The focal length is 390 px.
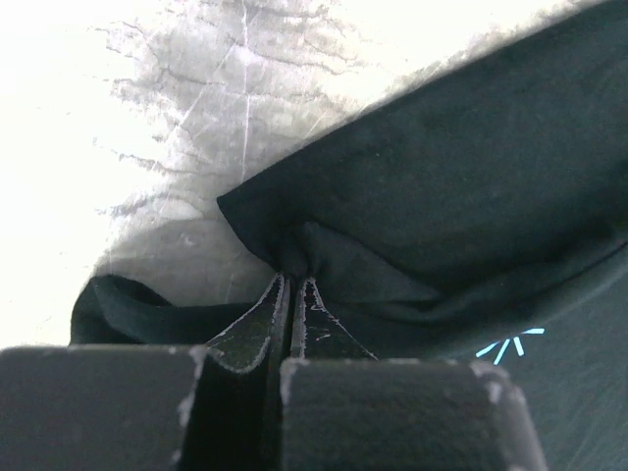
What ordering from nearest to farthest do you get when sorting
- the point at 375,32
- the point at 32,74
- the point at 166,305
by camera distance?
the point at 32,74, the point at 375,32, the point at 166,305

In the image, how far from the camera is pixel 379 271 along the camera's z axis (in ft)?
0.559

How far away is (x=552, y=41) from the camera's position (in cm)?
14.7

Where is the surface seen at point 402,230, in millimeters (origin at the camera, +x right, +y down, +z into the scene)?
(40, -3, 169)

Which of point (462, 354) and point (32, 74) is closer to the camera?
point (32, 74)

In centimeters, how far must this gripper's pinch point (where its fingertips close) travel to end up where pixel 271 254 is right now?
1.5

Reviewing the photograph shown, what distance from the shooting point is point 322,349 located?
79 millimetres

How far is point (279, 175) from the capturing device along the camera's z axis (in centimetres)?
14.0

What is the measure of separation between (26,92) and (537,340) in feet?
0.936

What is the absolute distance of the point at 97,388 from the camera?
3.2 cm

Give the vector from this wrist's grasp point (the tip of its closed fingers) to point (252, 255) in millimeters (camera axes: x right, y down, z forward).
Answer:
(-18, -11, 3)

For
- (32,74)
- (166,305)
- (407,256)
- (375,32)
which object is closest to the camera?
(32,74)

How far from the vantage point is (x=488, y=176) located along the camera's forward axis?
17.0cm

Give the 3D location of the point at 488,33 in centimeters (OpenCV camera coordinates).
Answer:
(6.4, -7.5, 14.0)

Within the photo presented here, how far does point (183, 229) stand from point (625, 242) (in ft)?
0.724

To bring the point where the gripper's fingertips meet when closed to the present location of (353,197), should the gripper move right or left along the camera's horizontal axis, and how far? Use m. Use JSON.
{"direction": "right", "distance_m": 0.022}

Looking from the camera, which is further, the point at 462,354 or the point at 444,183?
the point at 462,354

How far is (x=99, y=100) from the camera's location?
0.112 meters

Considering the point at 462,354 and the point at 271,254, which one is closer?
the point at 271,254

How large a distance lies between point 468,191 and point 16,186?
0.169 m

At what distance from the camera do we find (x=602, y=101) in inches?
6.61

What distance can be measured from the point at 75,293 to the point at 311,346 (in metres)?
0.102

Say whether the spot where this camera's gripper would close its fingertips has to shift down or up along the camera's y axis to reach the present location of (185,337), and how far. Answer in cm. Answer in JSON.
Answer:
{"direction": "down", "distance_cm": 2.0}

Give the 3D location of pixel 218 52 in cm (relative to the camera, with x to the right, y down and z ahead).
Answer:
(-2.9, -5.6, 11.6)

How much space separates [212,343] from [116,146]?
0.245ft

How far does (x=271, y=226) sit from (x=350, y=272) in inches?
1.65

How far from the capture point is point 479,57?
143mm
